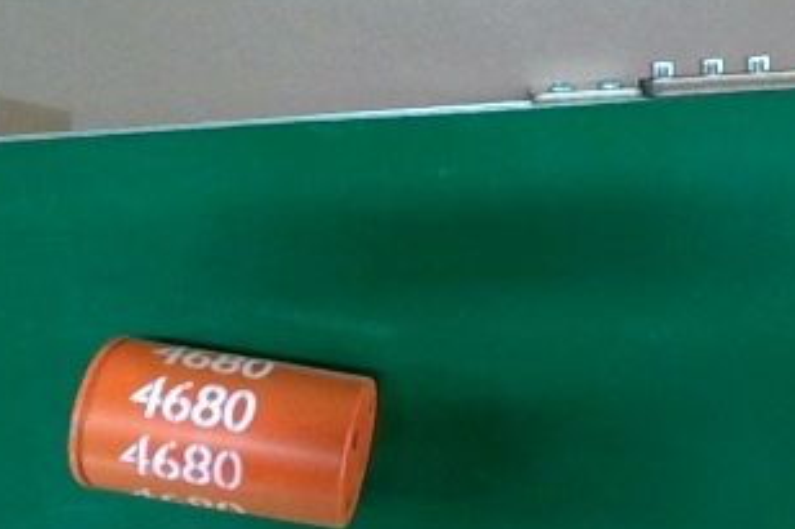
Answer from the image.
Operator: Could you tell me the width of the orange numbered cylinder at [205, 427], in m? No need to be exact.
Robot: That'd be about 0.05 metres.
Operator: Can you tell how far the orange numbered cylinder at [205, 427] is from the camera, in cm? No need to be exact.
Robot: Approximately 29 centimetres.
